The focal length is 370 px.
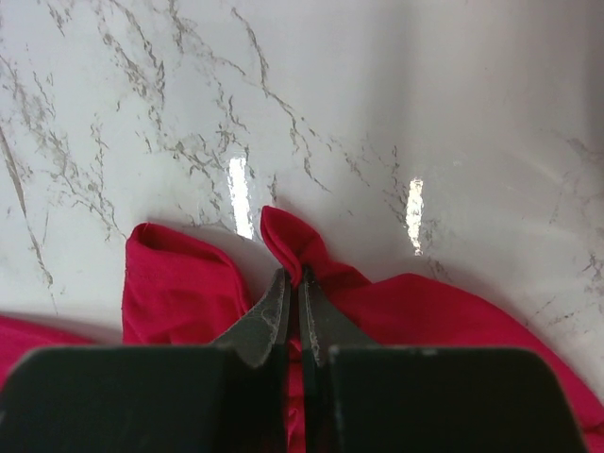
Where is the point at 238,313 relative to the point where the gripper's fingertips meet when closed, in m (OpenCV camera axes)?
(-0.025, 0.016, 0.009)

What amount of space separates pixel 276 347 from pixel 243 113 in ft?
0.30

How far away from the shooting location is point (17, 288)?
0.18m

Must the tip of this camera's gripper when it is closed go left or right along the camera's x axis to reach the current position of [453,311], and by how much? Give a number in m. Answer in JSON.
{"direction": "right", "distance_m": 0.061}

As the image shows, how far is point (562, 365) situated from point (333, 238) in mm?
104

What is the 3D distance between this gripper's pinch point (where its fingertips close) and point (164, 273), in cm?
5.6

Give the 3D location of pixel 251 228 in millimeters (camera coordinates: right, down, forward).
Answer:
(-20, 1, 150)

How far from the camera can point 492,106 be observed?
12.1 cm

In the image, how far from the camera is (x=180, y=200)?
151mm

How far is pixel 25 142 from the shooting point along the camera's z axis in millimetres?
154

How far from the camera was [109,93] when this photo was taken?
14.1 centimetres

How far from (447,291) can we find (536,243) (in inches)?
1.41

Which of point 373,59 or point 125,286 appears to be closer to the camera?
point 373,59

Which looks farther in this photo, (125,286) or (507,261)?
(125,286)

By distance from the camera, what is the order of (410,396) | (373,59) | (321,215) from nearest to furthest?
(410,396) < (373,59) < (321,215)

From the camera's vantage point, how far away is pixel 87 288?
174 mm

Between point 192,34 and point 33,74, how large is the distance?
69 mm

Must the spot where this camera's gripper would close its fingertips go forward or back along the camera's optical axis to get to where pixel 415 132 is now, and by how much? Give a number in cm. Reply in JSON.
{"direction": "back", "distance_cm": 2.2}

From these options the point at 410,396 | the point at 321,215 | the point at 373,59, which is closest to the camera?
the point at 410,396

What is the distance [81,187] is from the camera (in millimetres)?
156

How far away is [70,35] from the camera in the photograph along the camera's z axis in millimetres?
136

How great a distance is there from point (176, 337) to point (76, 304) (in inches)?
2.29

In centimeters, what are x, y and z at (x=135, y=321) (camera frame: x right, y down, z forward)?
(-7.3, 4.1, 16.2)

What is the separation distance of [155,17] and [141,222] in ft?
0.26

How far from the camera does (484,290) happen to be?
0.14 m

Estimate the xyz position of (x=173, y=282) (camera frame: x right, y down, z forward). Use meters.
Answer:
(-0.054, 0.024, 0.158)

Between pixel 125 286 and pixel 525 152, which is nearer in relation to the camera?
pixel 525 152
